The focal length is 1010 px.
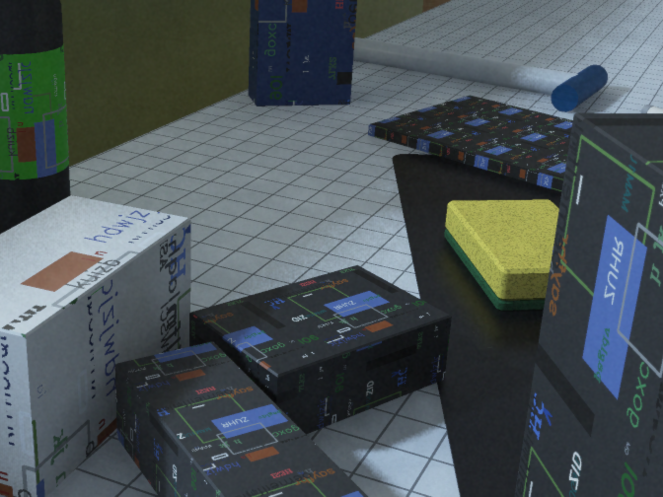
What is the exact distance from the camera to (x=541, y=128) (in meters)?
0.876

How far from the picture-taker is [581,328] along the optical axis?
1.047ft

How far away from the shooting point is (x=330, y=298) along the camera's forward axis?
486mm

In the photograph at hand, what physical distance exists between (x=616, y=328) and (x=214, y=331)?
205mm

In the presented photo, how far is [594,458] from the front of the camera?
31.2 centimetres

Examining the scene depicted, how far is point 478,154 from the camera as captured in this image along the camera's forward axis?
79.8 cm

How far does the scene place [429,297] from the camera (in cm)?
57.6

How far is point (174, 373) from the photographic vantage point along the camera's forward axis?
0.412 m

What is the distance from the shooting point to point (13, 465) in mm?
384

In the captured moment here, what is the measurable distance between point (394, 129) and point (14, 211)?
34.9 cm

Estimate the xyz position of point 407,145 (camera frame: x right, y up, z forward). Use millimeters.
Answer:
(63, 85, 837)

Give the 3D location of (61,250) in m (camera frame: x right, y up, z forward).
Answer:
(-0.114, -0.001, 0.427)

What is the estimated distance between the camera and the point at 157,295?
452 mm

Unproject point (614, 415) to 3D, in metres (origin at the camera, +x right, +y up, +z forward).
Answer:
(0.083, -0.049, 0.299)

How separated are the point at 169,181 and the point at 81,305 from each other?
0.348 m
